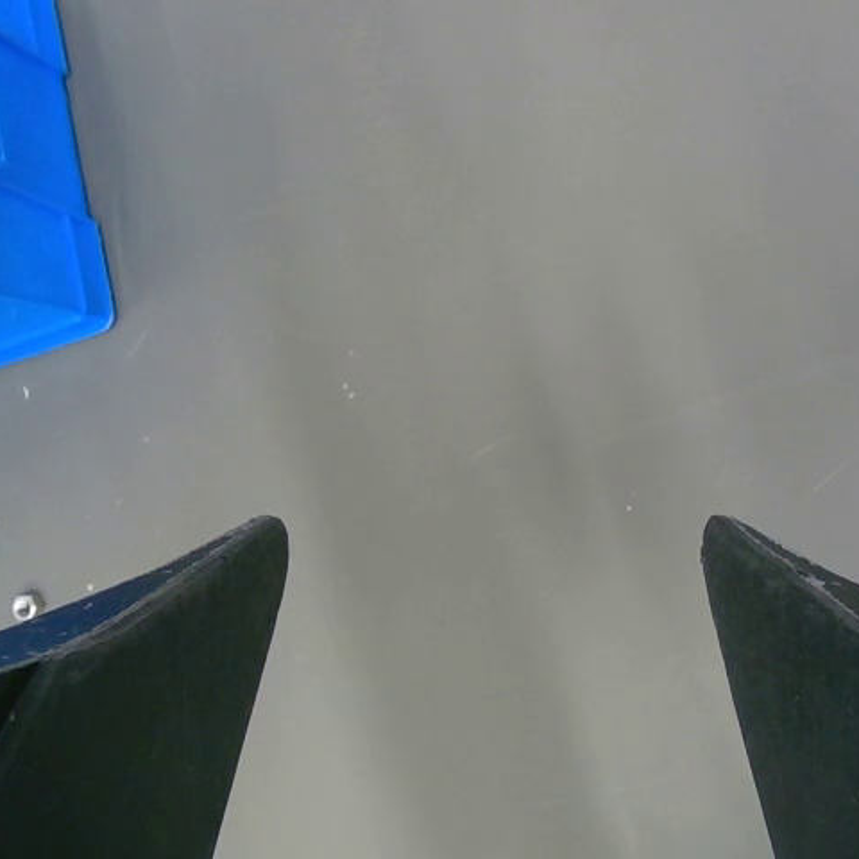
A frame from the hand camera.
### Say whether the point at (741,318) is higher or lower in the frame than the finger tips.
Higher.

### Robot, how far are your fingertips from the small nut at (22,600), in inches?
12.8 inches.

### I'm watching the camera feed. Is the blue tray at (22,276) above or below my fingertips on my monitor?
Above.

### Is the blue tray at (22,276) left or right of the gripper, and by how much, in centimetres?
Left by 20.3 centimetres.

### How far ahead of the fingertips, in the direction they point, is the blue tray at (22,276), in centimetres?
16.1 centimetres.

